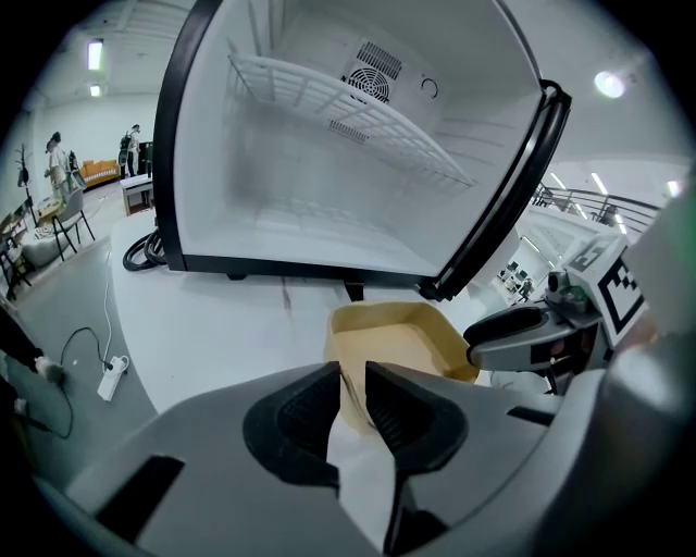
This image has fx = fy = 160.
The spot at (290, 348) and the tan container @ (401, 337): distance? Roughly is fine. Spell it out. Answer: twelve centimetres
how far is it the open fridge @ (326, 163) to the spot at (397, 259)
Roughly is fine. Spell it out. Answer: twenty-three centimetres
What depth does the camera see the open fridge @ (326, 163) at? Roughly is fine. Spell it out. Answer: twenty-eight centimetres
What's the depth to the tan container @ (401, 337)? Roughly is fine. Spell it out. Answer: eighteen centimetres
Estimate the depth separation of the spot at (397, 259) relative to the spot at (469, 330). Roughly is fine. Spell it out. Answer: nine centimetres
